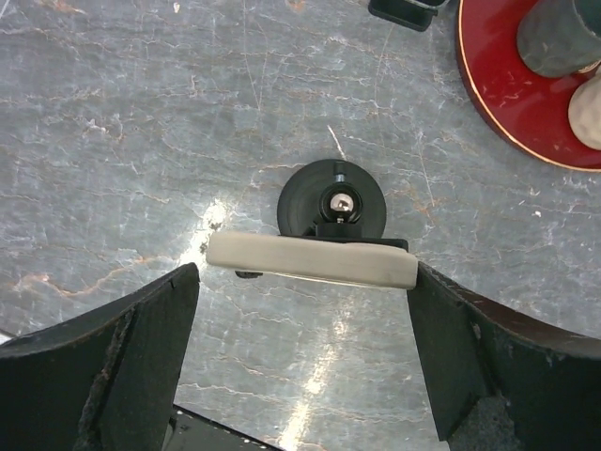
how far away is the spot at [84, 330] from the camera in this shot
Approximately 8 centimetres

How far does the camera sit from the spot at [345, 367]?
Approximately 39 centimetres

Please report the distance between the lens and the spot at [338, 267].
Approximately 13 centimetres

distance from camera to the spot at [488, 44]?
Approximately 40 centimetres

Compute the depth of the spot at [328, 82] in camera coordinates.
Approximately 39 centimetres

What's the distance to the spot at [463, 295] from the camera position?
Approximately 11 centimetres

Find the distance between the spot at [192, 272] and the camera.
Approximately 14 centimetres

